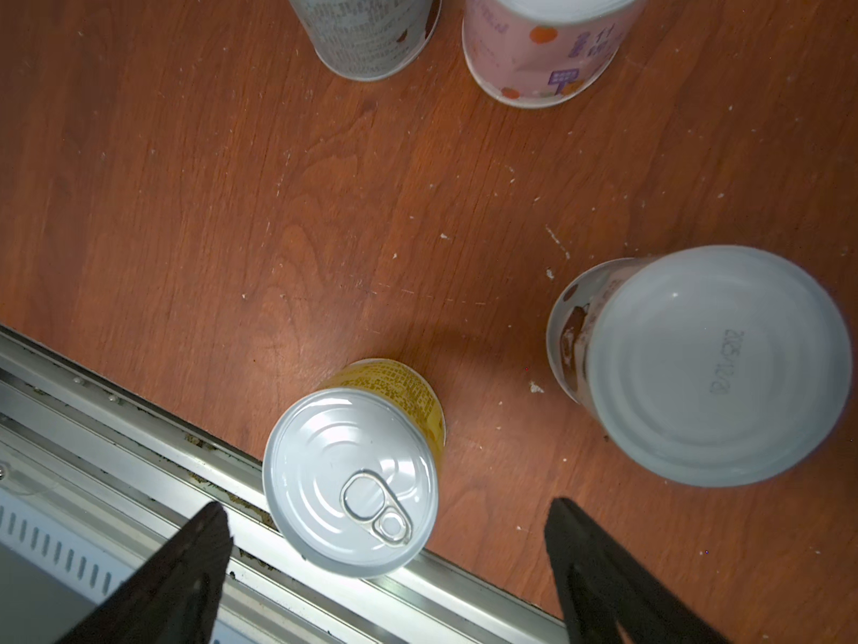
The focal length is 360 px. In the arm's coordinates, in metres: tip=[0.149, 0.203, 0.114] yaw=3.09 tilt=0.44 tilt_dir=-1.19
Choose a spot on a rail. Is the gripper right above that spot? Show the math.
Rail: at (116, 401)
Where the gripper would land: (408, 441)
Error right in the image ≈ -0.211 m
Error up in the image ≈ -0.015 m (as if seen from straight overhead; perspective puts the point's pixel above the landing spot)
Image right, in the arm's axes = (cos(yaw), sin(yaw)) = (cos(3.09), sin(3.09)) = (-0.999, 0.052)
Image up, in the arm's axes = (-sin(yaw), cos(yaw)) = (-0.052, -0.999)
Move = error right * image right + error up * image up = -0.211 * (-0.999, 0.052) + (-0.015) * (-0.052, -0.999) = (0.212, 0.004) m
Goal = tip + move = (0.149, 0.203) + (0.212, 0.004) = (0.361, 0.207) m
Distance to move = sqrt(0.212^2 + 0.004^2) = 0.212 m
Lined up (within 0.02 m)? 0.212 >= 0.02, so no
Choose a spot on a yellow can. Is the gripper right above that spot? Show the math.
Yellow can: at (339, 463)
Where the gripper would land: (408, 441)
Error right in the image ≈ -0.028 m
Error up in the image ≈ -0.011 m
Image right, in the arm's axes = (cos(yaw), sin(yaw)) = (cos(3.09), sin(3.09)) = (-0.999, 0.052)
Image up, in the arm's axes = (-sin(yaw), cos(yaw)) = (-0.052, -0.999)
Move = error right * image right + error up * image up = -0.028 * (-0.999, 0.052) + (-0.011) * (-0.052, -0.999) = (0.029, 0.010) m
Goal = tip + move = (0.149, 0.203) + (0.029, 0.010) = (0.178, 0.213) m
Distance to move = sqrt(0.029^2 + 0.010^2) = 0.031 m
Lined up (within 0.02 m)? 0.031 >= 0.02, so no
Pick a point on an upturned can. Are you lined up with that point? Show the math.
Upturned can: at (718, 363)
Where the gripper would land: (408, 441)
Error right in the image ≈ 0.104 m
Error up in the image ≈ 0.032 m
Image right, in the arm's axes = (cos(yaw), sin(yaw)) = (cos(3.09), sin(3.09)) = (-0.999, 0.052)
Image up, in the arm's axes = (-sin(yaw), cos(yaw)) = (-0.052, -0.999)
Move = error right * image right + error up * image up = 0.104 * (-0.999, 0.052) + 0.032 * (-0.052, -0.999) = (-0.106, -0.027) m
Goal = tip + move = (0.149, 0.203) + (-0.106, -0.027) = (0.043, 0.176) m
Distance to move = sqrt((-0.106)^2 + (-0.027)^2) = 0.109 m
Lined up (within 0.02 m)? 0.109 >= 0.02, so no
